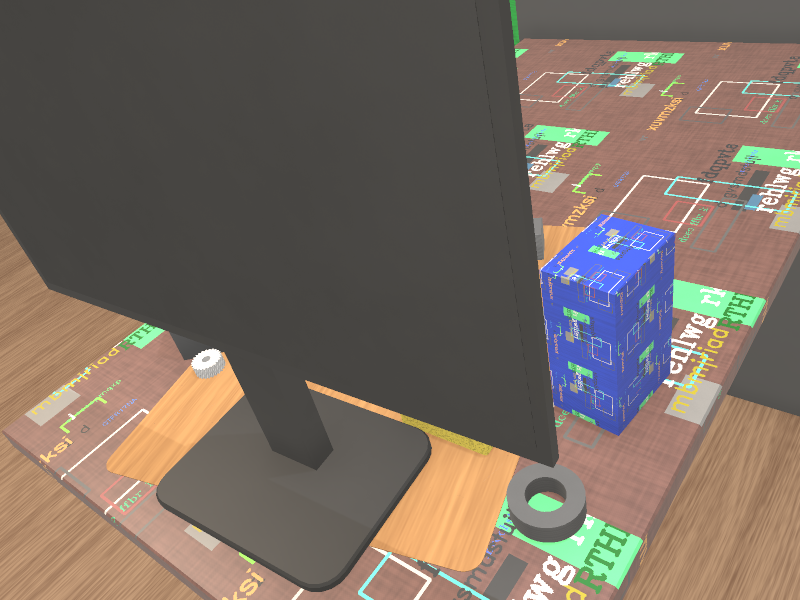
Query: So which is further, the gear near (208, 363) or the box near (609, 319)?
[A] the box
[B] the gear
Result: B
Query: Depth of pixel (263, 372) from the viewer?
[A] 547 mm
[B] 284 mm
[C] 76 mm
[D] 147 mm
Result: A
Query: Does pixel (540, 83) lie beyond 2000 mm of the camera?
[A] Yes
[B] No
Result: B
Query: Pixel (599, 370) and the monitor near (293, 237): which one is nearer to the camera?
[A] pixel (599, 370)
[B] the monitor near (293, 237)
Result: B
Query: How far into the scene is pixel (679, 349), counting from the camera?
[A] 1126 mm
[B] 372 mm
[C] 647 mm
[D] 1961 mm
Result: C
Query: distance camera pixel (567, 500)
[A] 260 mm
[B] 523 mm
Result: B
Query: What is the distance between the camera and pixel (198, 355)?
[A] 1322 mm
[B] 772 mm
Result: B
